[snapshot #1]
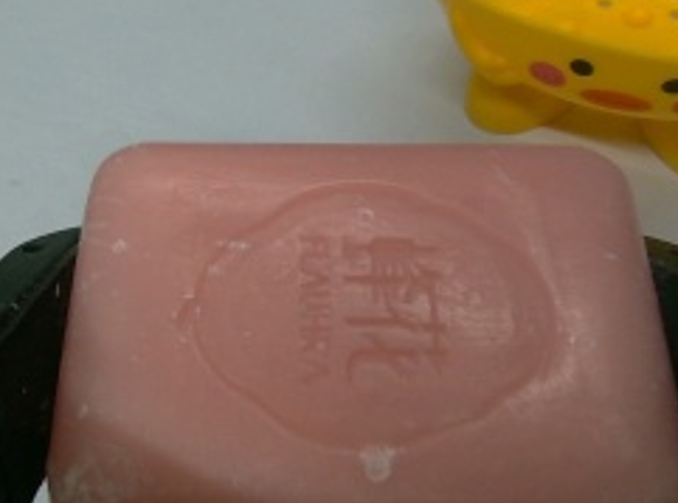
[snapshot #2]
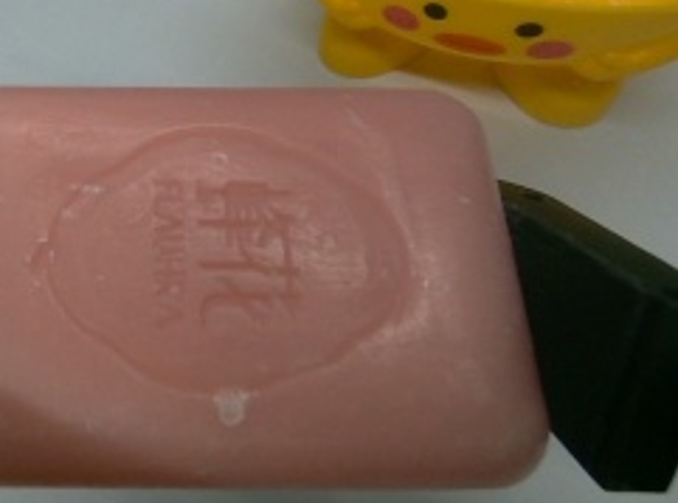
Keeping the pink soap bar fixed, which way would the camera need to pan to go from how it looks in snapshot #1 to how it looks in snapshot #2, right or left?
right
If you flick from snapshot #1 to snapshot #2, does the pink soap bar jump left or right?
left
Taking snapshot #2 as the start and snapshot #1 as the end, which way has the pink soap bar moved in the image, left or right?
right
